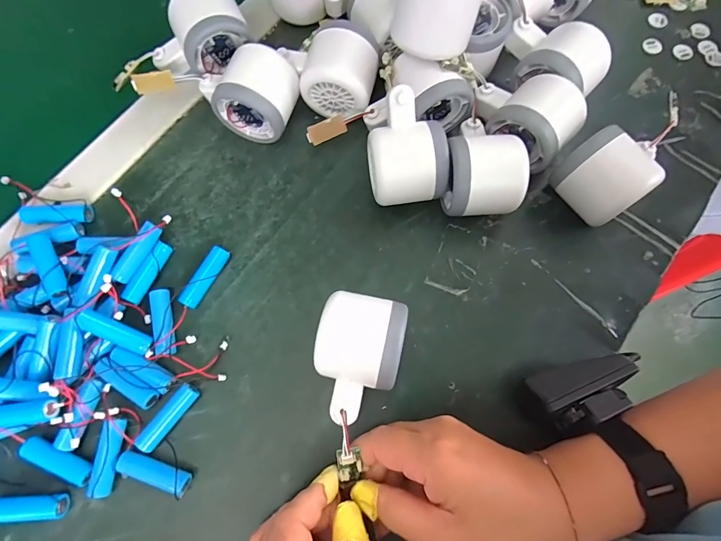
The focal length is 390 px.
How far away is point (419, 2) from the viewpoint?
0.26m

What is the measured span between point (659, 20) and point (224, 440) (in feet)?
1.75

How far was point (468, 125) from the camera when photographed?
1.035 feet

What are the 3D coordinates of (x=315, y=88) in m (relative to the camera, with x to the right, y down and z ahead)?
(-0.036, -0.146, 0.312)

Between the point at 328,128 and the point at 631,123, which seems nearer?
the point at 328,128

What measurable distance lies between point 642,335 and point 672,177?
876 mm

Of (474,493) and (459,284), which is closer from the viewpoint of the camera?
(474,493)

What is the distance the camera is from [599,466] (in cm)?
22.2

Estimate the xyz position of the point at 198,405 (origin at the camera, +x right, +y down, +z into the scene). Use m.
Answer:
(-0.120, 0.099, 0.286)

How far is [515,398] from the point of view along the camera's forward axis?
0.28 meters

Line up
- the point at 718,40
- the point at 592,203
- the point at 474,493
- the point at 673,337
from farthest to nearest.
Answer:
the point at 673,337 → the point at 718,40 → the point at 592,203 → the point at 474,493

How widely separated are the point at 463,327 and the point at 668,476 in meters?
0.14

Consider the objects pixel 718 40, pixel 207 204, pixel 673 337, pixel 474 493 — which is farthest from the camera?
pixel 673 337

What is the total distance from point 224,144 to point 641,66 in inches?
15.29

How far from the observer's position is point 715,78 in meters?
0.35

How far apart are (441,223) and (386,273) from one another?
63 mm

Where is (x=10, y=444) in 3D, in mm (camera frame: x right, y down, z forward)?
(-237, 118, 262)

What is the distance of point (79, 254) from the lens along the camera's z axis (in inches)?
11.96

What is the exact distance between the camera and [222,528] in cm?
26.8

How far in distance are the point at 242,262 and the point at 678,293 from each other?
1144 millimetres

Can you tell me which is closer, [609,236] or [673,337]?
[609,236]

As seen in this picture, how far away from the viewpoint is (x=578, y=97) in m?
0.29

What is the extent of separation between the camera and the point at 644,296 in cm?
30.1
